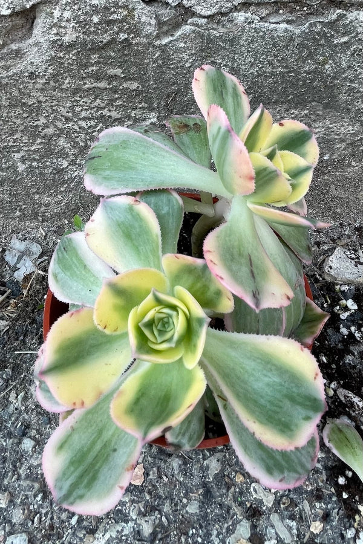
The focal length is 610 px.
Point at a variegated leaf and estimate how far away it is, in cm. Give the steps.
Pixel: (142, 165)
Opposite edges: (88, 157), (219, 180)
Apparent size = √((219 − 88)² + (180 − 157)²) = 133 px
Physical size ≈ 7.3 cm
Distance from the camera = focal length × physical size ÷ apparent size = 610 × 7.3 ÷ 133 = 33.5 cm
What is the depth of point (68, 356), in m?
0.29
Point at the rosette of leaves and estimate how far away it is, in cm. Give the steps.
Pixel: (161, 360)
Opposite edges: (57, 246), (279, 486)
Apparent size = √((279 − 57)² + (486 − 246)²) = 327 px
Physical size ≈ 15.8 cm
Distance from the camera = focal length × physical size ÷ apparent size = 610 × 15.8 ÷ 327 = 29.5 cm
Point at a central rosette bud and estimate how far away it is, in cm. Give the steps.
Pixel: (168, 328)
Opposite edges: (128, 330), (207, 325)
Apparent size = √((207 − 128)² + (330 − 325)²) = 79 px
Physical size ≈ 3.7 cm
Distance from the camera = focal length × physical size ÷ apparent size = 610 × 3.7 ÷ 79 = 28.6 cm
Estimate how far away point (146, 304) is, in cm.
29.1
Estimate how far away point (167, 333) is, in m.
0.29
